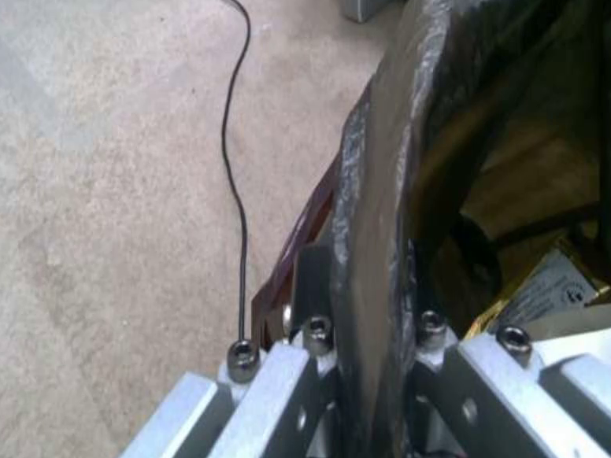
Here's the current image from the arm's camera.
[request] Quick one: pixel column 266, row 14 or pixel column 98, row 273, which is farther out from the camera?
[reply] pixel column 266, row 14
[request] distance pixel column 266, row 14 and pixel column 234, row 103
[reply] 248 millimeters
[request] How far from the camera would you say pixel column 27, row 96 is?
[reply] 703 millimeters
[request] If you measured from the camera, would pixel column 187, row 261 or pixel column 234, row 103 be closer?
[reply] pixel column 187, row 261
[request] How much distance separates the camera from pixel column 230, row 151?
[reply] 609 millimeters
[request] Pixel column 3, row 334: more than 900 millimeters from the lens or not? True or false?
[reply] false
